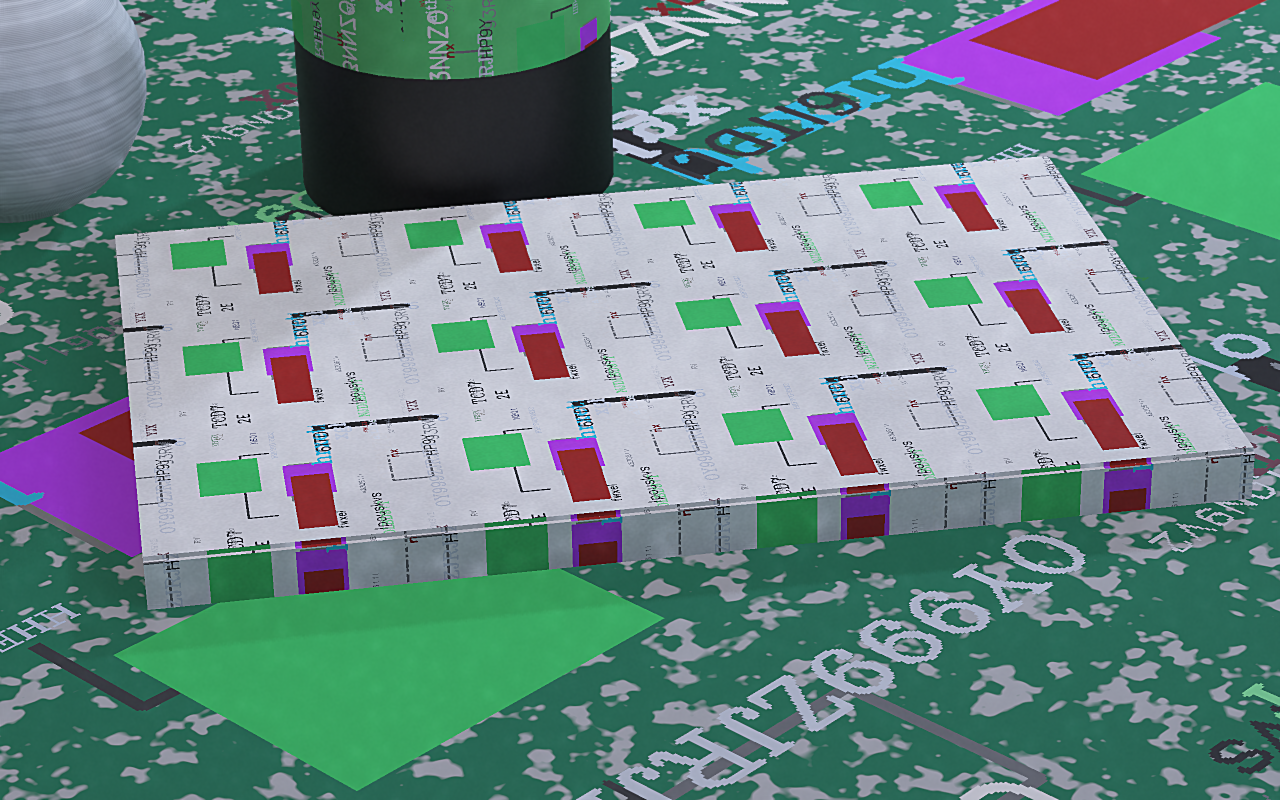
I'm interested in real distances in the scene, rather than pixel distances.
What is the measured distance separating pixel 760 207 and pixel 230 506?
175mm

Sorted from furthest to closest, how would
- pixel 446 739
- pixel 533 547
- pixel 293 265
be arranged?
pixel 293 265 > pixel 533 547 > pixel 446 739

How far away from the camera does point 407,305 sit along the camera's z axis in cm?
74.7

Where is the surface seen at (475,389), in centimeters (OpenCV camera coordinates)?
(-3.4, -0.2, 71.0)

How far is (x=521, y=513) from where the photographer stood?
663mm

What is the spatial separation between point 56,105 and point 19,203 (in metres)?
0.03

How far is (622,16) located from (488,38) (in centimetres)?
15.3

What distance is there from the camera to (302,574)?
25.88 inches

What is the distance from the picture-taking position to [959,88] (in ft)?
2.89

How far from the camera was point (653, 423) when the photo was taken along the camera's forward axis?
0.70 metres

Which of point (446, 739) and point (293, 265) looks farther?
point (293, 265)

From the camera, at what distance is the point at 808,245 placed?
30.35 inches

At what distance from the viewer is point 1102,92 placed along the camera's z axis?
0.88 meters

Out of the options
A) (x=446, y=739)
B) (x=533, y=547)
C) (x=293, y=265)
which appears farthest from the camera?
(x=293, y=265)

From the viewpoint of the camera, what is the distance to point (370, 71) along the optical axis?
0.79 m

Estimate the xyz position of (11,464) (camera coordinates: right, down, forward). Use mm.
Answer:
(-130, 13, 708)

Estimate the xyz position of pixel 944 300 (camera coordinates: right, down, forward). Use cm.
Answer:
(6.6, -2.2, 74.4)

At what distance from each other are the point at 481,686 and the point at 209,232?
0.19m

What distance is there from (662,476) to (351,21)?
0.546 feet

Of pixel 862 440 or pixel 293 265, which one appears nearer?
pixel 862 440

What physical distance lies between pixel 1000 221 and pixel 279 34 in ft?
0.78

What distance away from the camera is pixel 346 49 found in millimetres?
791

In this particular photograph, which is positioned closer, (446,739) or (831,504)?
(446,739)
